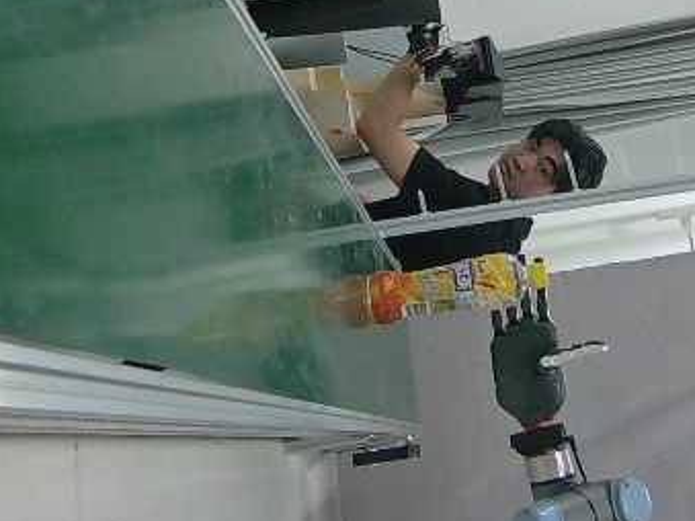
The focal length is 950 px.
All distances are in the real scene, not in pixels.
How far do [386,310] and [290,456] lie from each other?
0.43 meters

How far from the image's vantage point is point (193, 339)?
443 mm

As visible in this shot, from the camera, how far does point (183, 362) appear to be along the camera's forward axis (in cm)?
42.6

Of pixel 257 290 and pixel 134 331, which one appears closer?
pixel 134 331

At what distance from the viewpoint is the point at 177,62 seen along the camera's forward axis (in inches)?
18.52

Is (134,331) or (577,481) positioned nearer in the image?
(134,331)

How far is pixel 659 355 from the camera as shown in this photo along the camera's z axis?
182.8 centimetres

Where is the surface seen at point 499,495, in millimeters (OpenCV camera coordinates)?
(289, 443, 1829)

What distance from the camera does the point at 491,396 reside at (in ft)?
6.10

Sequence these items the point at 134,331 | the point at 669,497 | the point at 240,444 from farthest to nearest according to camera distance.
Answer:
the point at 669,497 > the point at 240,444 > the point at 134,331

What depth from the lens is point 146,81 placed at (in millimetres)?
420

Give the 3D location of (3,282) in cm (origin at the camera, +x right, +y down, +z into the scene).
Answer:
(-9.7, 0.6, 27.6)

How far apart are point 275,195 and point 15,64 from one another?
0.39m

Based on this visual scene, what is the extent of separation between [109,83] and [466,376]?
5.119 ft

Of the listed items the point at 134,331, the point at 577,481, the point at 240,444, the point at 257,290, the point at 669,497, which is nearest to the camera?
the point at 134,331

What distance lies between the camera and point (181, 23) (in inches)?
19.19

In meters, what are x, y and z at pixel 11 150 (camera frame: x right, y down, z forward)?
(-0.101, -0.033, 0.289)

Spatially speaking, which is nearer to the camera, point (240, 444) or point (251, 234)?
point (251, 234)

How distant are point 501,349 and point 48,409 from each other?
1.30 meters

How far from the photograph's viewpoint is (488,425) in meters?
1.85

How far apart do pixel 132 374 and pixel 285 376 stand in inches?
11.10

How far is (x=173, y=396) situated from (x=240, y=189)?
188mm

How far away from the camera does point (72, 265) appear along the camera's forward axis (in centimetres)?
32.3
